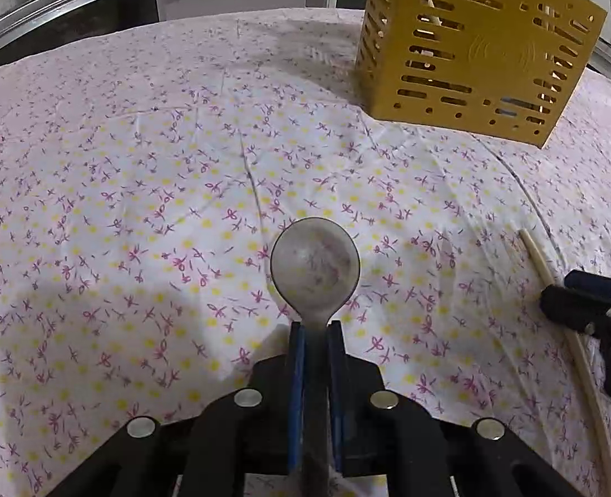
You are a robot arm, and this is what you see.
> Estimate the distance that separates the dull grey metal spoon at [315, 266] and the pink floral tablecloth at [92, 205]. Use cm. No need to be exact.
Around 11 centimetres, point to point.
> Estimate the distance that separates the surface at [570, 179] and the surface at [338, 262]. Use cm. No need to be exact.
Around 20 centimetres, point to point.
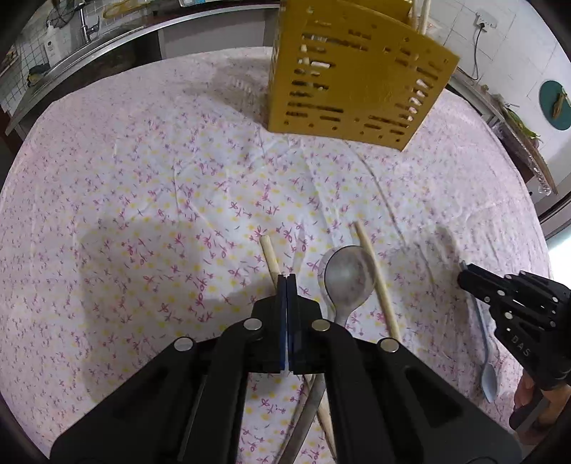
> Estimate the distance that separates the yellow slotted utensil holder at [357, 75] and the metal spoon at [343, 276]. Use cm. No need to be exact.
Around 15 centimetres, point to point.
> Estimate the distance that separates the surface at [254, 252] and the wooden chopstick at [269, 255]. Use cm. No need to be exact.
Around 1 centimetre, point to point.
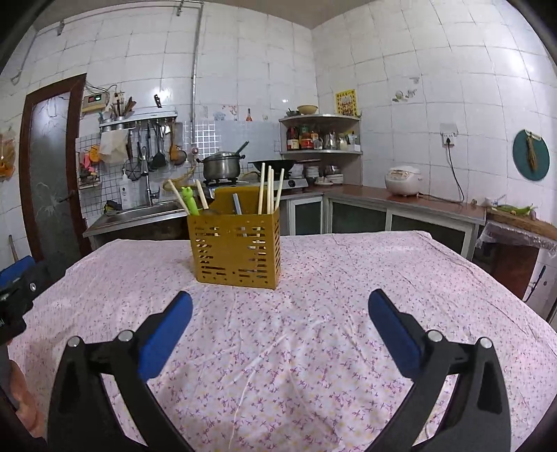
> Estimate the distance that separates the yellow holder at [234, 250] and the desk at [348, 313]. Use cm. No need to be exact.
Around 20 centimetres, point to point.
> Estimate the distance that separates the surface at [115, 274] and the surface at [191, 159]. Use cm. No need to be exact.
Around 126 centimetres, point to point.
